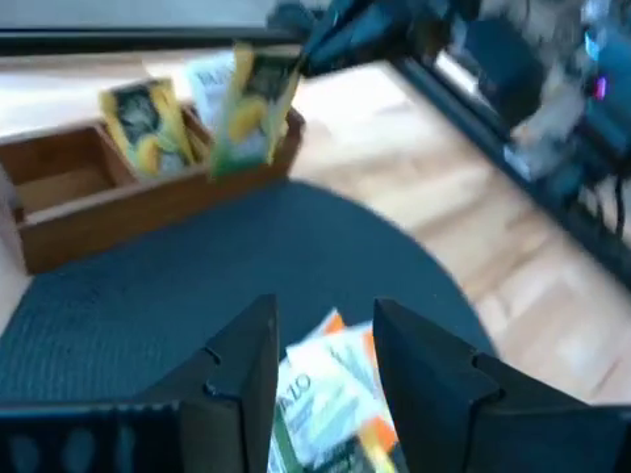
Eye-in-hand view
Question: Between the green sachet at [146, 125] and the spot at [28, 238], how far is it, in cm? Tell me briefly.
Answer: My estimate is 12.3 cm.

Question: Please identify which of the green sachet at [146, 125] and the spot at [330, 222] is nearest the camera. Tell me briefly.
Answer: The nearer one is the green sachet at [146, 125].

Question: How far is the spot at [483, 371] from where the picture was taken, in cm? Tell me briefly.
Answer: 7.0 cm.

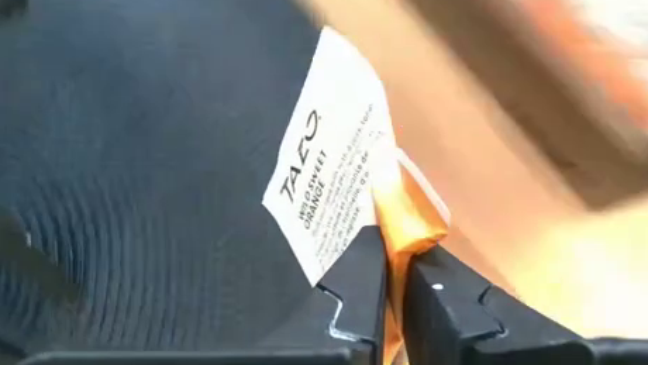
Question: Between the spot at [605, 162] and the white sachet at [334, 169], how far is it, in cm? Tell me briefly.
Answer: My estimate is 9.9 cm.

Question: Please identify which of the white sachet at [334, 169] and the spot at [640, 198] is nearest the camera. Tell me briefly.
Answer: The nearer one is the white sachet at [334, 169].

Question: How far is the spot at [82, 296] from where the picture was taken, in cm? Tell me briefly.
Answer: 18.6 cm.

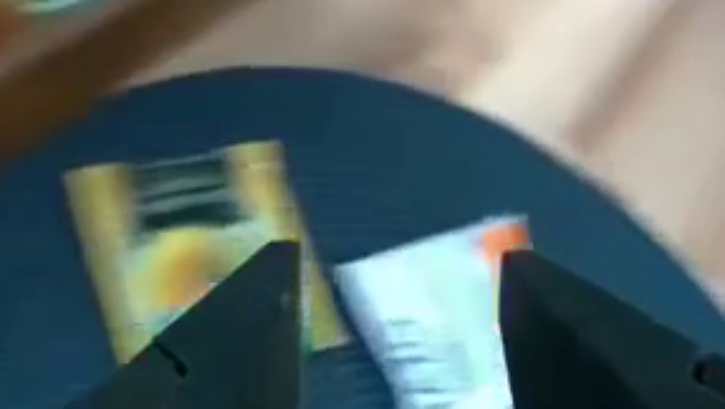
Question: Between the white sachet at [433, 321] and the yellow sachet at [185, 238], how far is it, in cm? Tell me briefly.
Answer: My estimate is 9.2 cm.

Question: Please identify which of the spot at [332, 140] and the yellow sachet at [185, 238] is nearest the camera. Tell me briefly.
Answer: The nearer one is the yellow sachet at [185, 238].

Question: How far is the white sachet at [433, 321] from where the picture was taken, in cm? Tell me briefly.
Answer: 29.3 cm.

